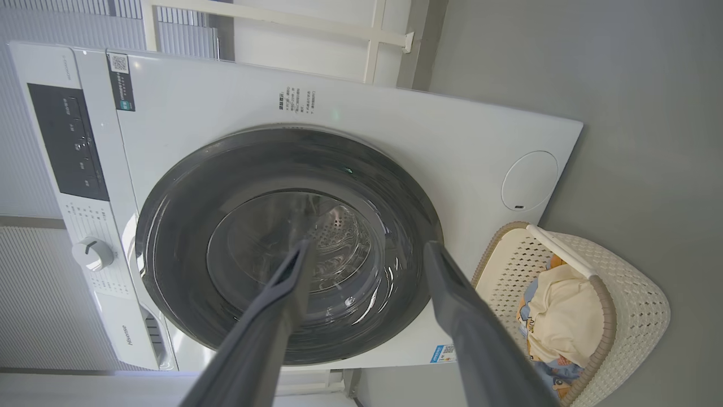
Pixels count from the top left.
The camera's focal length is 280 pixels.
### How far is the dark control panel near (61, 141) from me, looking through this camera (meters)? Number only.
0.35

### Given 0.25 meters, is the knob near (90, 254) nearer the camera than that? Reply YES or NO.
NO

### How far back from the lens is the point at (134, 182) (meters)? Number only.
0.37

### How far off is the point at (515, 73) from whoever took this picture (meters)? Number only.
0.61

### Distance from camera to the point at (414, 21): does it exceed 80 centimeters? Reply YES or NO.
YES

